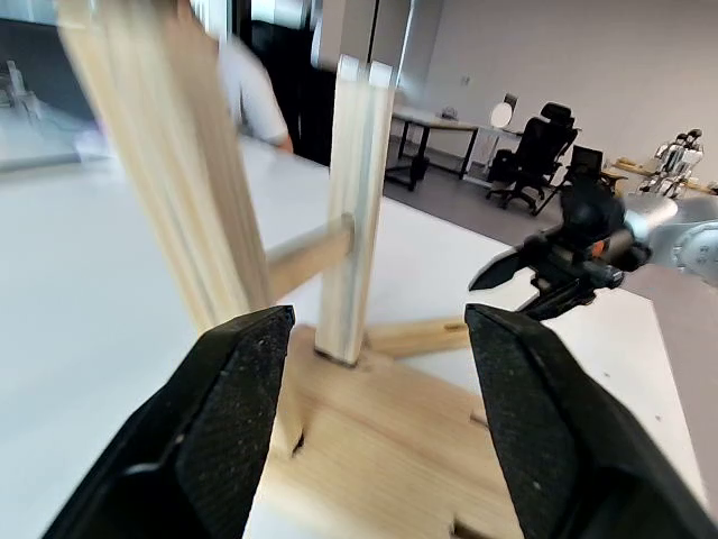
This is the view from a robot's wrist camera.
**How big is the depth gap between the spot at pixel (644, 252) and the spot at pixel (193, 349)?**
~224 millimetres

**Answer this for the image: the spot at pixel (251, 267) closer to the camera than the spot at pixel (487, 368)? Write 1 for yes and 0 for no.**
0

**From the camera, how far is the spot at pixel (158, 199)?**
~124 millimetres

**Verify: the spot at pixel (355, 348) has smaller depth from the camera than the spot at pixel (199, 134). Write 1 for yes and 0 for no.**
0

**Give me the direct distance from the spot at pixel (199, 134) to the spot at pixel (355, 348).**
~202 millimetres

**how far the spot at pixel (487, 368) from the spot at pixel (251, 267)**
~98 millimetres

